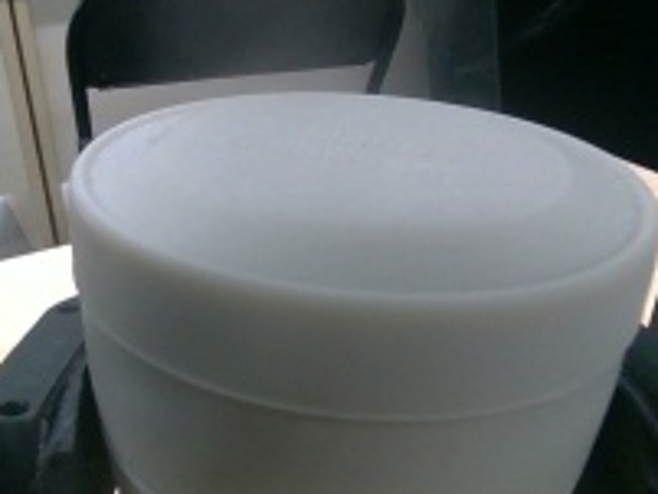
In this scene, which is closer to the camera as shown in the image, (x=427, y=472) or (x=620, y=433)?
(x=427, y=472)

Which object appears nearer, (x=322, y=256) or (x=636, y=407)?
(x=322, y=256)

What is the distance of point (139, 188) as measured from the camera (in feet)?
0.211

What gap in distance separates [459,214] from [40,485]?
1.86 inches

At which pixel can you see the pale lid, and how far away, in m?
(361, 325), 0.051 m

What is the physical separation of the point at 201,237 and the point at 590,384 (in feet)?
0.118

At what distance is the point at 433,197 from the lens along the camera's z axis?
0.067 meters

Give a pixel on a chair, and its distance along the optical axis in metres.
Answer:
(237, 11), 0.960 metres

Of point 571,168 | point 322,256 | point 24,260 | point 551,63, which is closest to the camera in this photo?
point 322,256

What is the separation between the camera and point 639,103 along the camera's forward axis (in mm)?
1463

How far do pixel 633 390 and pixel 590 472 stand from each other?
0.013m

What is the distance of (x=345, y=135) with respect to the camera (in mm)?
81

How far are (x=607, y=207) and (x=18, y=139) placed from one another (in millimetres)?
1576

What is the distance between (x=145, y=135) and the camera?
0.076 m

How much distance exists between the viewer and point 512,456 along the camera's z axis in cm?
6.1

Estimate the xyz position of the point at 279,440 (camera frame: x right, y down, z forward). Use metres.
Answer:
(-0.004, 0.015, 0.056)

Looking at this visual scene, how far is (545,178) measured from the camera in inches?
2.89

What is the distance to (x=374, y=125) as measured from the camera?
8.5cm

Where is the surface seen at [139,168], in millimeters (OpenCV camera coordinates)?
(-18, -8, 68)
